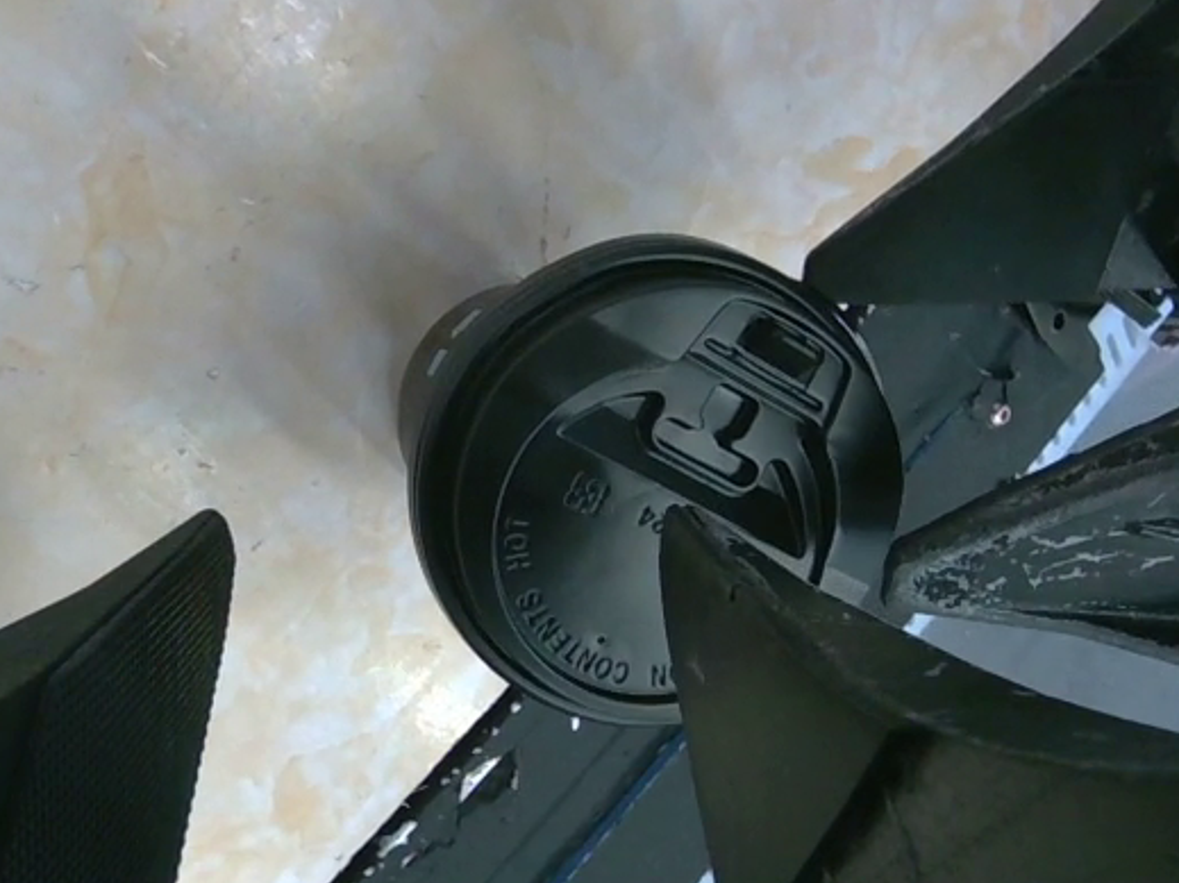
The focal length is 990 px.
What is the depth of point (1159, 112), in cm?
18.5
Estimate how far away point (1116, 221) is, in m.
0.200
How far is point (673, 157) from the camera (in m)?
0.281
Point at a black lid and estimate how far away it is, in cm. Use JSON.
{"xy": [646, 382], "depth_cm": 16.5}
